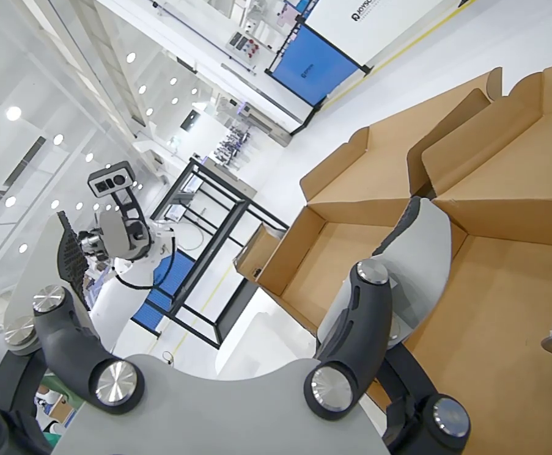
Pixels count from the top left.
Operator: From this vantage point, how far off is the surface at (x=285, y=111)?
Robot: 4.18 m
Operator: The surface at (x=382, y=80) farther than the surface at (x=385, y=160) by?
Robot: 2.59 m
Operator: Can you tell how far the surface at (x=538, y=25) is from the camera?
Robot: 1.48 m
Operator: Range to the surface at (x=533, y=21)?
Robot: 1.53 m
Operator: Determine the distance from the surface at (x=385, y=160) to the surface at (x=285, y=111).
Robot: 3.92 m
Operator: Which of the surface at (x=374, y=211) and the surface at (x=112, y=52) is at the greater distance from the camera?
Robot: the surface at (x=112, y=52)
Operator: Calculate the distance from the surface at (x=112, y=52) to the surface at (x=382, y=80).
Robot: 3.49 m
